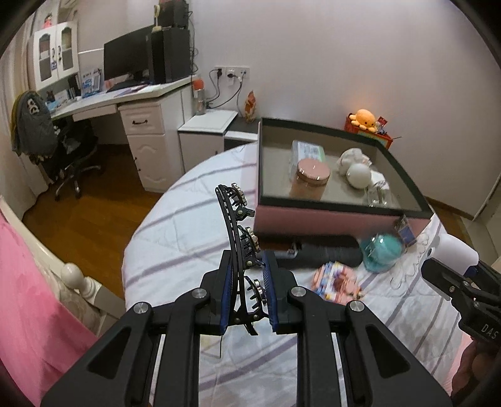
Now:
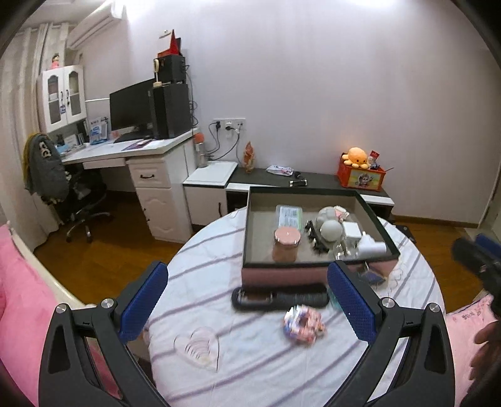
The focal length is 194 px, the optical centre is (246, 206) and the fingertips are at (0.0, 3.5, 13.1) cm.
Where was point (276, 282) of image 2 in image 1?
[299, 228]
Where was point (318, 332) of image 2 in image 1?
[356, 299]
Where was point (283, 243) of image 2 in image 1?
[309, 176]
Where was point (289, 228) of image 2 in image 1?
[315, 161]
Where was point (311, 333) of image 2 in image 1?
[350, 300]
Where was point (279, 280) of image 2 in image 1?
[304, 226]
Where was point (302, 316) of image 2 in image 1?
[336, 276]
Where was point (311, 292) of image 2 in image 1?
[342, 246]
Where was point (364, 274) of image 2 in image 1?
[401, 229]
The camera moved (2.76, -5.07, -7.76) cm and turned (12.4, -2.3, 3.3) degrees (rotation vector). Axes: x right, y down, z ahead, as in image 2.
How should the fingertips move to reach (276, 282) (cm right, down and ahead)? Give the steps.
Match in image 1: (299, 228)
Lens distortion: small
Corrected for the turn = (299, 228) rotated by (-12.4, 2.3, -3.3) degrees = (313, 269)
Parallax in x = 313 - 276 = 37 px
Pixels from centre = 313 - 246 = 67 px
Depth = (focal length · move right - pixels from centre · move ahead) / parallax = (194 · 2.76 - 67 · (-7.76)) / 37 = (535.44 - (-519.92)) / 37 = 1055.36 / 37 = 28.5 cm
Right of the camera ≈ 4.7 cm
Down from the camera ≈ 12.0 cm
From the fingertips = (right, down, depth) - fingertips = (4.7, 12.0, 28.5) - (0.0, 3.5, 13.1) = (4.7, 8.5, 15.4) cm
Is that point where the fingertips would close? no
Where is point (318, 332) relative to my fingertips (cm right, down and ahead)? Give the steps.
Match in image 1: (356, 299)
Lens distortion: too large to triangulate
Depth ≈ 21.0 cm
Right of the camera ≈ 10.0 cm
Down from the camera ≈ 17.4 cm
From the fingertips = (right, down, depth) - fingertips = (10.0, 17.4, 21.0) - (0.0, 3.5, 13.1) = (10.0, 13.9, 7.9) cm
Is that point where the fingertips would close? no
